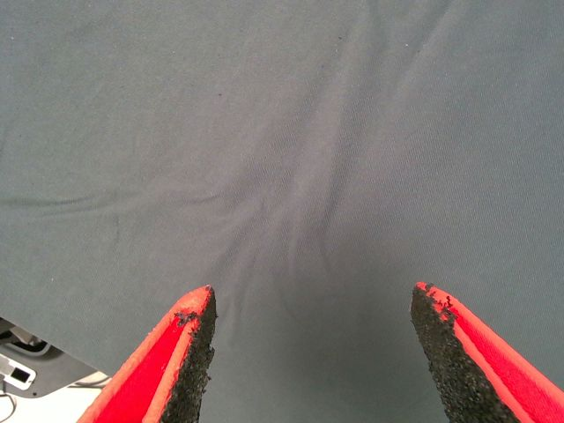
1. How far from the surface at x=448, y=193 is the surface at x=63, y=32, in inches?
about 9.3 inches
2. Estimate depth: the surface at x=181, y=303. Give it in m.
about 0.083 metres
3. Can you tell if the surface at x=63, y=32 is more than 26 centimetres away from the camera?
nope
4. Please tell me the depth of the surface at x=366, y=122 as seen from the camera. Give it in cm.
about 19.5 centimetres
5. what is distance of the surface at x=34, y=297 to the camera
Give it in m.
about 0.206 metres
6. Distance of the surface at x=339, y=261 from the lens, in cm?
about 20.8 centimetres
